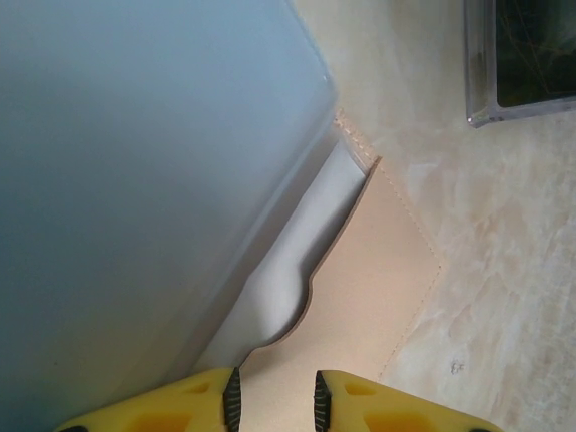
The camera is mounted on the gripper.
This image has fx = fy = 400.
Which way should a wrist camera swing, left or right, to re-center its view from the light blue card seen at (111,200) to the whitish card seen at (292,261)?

Right.

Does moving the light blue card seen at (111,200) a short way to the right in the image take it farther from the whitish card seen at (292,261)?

No.

